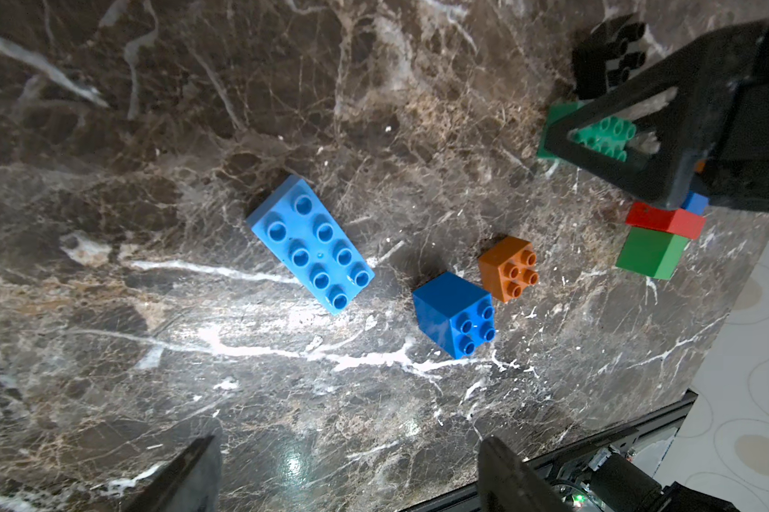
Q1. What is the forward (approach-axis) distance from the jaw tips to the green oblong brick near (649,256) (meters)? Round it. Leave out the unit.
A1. 0.20

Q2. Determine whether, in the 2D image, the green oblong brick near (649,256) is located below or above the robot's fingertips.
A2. above

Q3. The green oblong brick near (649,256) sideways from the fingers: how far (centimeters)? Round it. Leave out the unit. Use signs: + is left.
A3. -28

